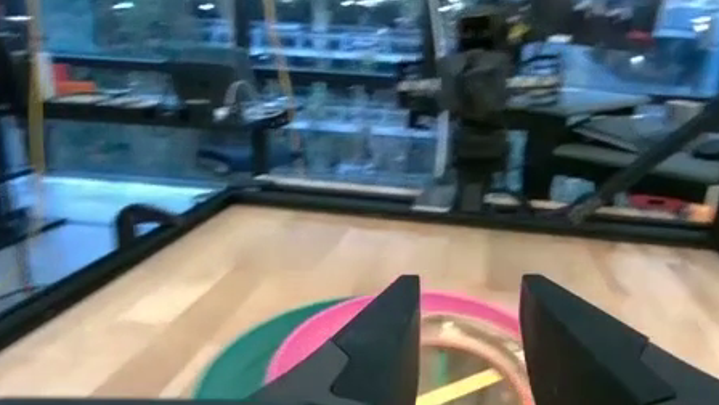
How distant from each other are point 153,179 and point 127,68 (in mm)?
733

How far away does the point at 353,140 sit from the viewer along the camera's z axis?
11.414 feet

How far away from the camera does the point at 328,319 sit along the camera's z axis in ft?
1.267

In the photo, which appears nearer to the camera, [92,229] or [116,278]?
[116,278]

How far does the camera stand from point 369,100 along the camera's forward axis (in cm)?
340.3

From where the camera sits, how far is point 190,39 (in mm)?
3487

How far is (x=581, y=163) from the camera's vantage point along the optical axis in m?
0.975

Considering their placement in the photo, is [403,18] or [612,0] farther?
[403,18]

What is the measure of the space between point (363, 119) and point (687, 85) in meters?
2.003

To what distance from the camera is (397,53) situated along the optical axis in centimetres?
330.0

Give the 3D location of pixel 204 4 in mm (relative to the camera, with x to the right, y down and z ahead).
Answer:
(-965, -1253, 3410)

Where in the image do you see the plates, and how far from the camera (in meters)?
(454, 391), 0.334 meters

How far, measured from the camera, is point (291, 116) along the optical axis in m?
2.426

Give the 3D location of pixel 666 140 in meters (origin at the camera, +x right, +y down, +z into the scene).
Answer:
(0.414, -0.084, 0.654)

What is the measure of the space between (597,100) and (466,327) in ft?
3.443

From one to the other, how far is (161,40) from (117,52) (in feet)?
0.965

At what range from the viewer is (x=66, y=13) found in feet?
11.433

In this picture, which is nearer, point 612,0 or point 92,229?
point 612,0
